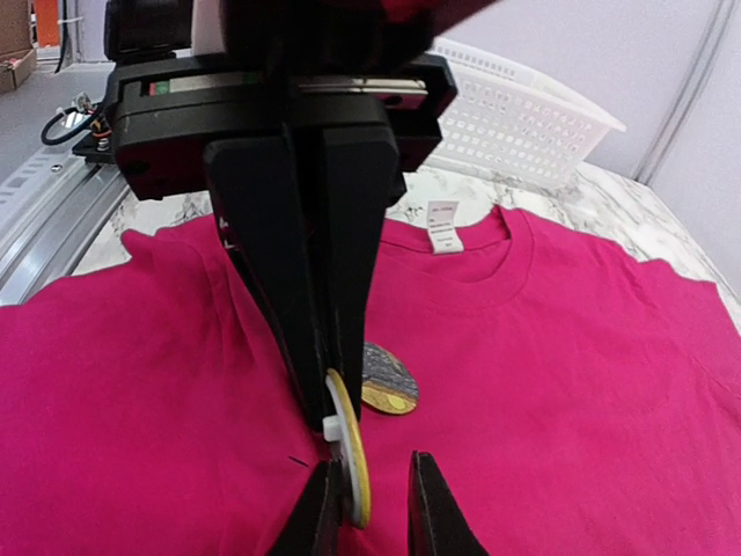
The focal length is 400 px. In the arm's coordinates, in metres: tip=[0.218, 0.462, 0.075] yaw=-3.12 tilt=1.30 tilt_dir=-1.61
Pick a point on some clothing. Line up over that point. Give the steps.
Clothing: pixel (574, 370)
Going straight down, the gripper lands at: (365, 477)
Gap right in the image ≈ 0.148 m
Gap up in the image ≈ 0.089 m
Image right, in the arm's axes = (cos(yaw), sin(yaw)) = (cos(-3.12), sin(-3.12)) = (-1.000, -0.022)
Image up, in the arm's axes = (-sin(yaw), cos(yaw)) = (0.022, -1.000)
Move = gap right × image right + gap up × image up = 0.148 × (-1.000, -0.022) + 0.089 × (0.022, -1.000) = (-0.146, -0.092) m
Goal = tip + move = (0.218, 0.462) + (-0.146, -0.092) = (0.072, 0.370) m
Length of the move = √((-0.146)² + (-0.092)²) = 0.173 m
Lined up before the move (within 0.02 m)? 0.173 ≥ 0.02, so no
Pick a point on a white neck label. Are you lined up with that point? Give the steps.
White neck label: pixel (441, 211)
Going straight down, the gripper lands at: (365, 477)
Gap right in the image ≈ 0.078 m
Gap up in the image ≈ 0.232 m
Image right, in the arm's axes = (cos(yaw), sin(yaw)) = (cos(-3.12), sin(-3.12)) = (-1.000, -0.022)
Image up, in the arm's axes = (-sin(yaw), cos(yaw)) = (0.022, -1.000)
Move = gap right × image right + gap up × image up = 0.078 × (-1.000, -0.022) + 0.232 × (0.022, -1.000) = (-0.073, -0.234) m
Goal = tip + move = (0.218, 0.462) + (-0.073, -0.234) = (0.145, 0.228) m
Length of the move = √((-0.073)² + (-0.234)²) = 0.245 m
Lined up (within 0.02 m)? 0.245 ≥ 0.02, so no
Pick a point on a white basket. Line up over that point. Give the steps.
White basket: pixel (515, 122)
Going straight down, the gripper lands at: (365, 477)
Gap right in the image ≈ 0.146 m
Gap up in the image ≈ 0.311 m
Image right, in the arm's axes = (cos(yaw), sin(yaw)) = (cos(-3.12), sin(-3.12)) = (-1.000, -0.022)
Image up, in the arm's axes = (-sin(yaw), cos(yaw)) = (0.022, -1.000)
Move = gap right × image right + gap up × image up = 0.146 × (-1.000, -0.022) + 0.311 × (0.022, -1.000) = (-0.139, -0.314) m
Goal = tip + move = (0.218, 0.462) + (-0.139, -0.314) = (0.079, 0.148) m
Length of the move = √((-0.139)² + (-0.314)²) = 0.343 m
Lined up before the move (within 0.02 m)? 0.343 ≥ 0.02, so no
